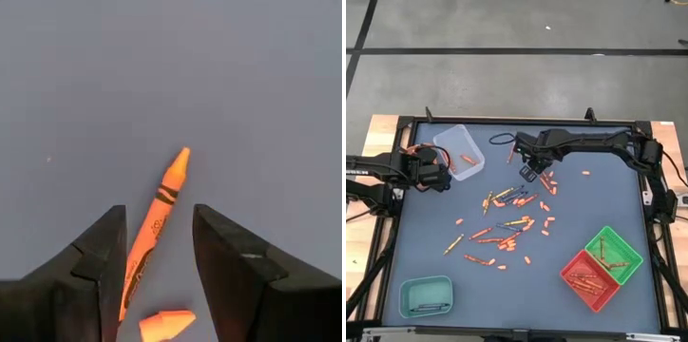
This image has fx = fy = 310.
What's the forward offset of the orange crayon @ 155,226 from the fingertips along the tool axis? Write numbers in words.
two centimetres
